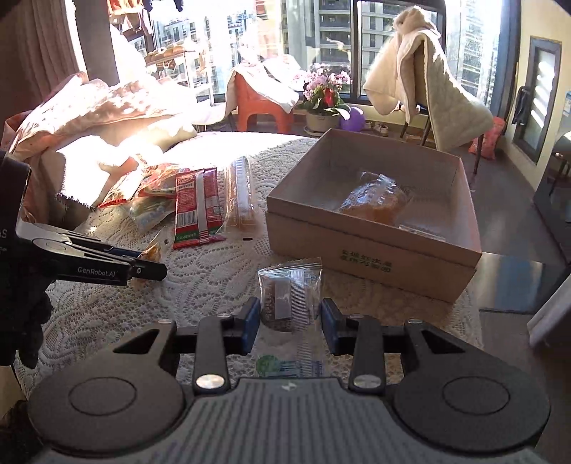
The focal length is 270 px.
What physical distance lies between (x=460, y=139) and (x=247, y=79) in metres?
1.413

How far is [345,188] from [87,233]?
0.387 meters

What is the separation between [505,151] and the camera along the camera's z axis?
157.8cm

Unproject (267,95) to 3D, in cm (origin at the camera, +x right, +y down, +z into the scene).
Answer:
(-14.6, -96.9, 159.1)

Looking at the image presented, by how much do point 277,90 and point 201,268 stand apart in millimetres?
1813

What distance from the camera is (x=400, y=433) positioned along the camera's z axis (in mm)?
38

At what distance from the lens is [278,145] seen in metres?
0.479

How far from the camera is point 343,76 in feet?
5.447

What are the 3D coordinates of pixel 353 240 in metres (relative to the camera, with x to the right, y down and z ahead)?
(0.055, -0.001, 0.223)

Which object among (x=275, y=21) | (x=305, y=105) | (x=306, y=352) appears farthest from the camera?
(x=275, y=21)

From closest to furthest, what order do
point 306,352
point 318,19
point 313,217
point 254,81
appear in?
point 306,352 → point 313,217 → point 254,81 → point 318,19

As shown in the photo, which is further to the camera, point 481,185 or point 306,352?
point 481,185

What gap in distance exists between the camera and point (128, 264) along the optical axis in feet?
0.598

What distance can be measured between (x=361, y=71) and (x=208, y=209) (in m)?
2.147

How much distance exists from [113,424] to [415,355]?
0.078m

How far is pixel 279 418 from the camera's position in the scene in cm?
4.5

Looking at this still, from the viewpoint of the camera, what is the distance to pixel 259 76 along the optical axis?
5.325ft

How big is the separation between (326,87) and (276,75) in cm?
50.5

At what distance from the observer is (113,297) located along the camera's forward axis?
0.782 feet

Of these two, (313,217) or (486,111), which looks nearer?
(313,217)

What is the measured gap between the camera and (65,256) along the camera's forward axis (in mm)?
132

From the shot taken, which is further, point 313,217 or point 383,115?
point 383,115

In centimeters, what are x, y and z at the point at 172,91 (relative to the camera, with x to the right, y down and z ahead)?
(-23.3, -29.8, 43.3)
